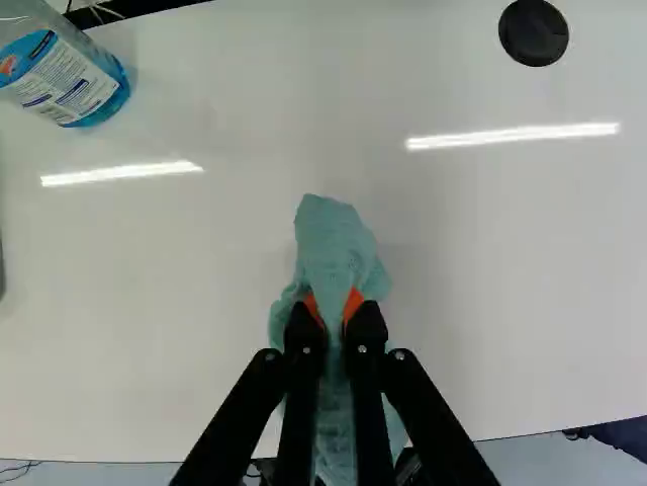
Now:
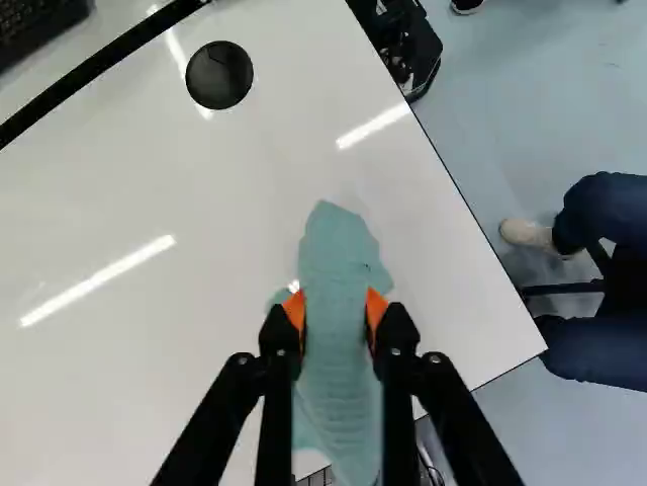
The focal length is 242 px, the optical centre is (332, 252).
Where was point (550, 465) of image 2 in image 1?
out of view
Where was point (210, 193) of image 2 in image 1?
[481, 141]
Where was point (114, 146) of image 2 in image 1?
[399, 49]
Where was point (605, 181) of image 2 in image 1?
out of view
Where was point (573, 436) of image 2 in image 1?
out of view
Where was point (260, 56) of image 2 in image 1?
[577, 35]
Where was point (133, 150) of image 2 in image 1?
[419, 63]
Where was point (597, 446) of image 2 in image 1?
out of view
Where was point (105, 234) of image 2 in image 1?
[353, 134]
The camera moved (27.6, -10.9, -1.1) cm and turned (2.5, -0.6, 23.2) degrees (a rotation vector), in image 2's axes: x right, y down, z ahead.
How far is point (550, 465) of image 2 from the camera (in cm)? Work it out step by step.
Same point in image 1: out of view, so can't triangulate
Depth: about 103.9 cm
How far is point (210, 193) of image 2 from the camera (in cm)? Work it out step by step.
Same point in image 1: (481, 141)
Lens distortion: small
Without the rotation = (481, 141) rotated by (-2.5, 0.6, -23.2) degrees = (428, 104)
Disparity in x = 428 - 210 = 218 px
Pixels from centre = 428 - 332 = 96 px
Depth = (focal length * move right - pixels from centre * move ahead) / disparity = (242 * 27.6 - 96 * (-1.1)) / 218 = (6679.2 - (-105.6)) / 218 = 6784.8 / 218 = 31.1 cm
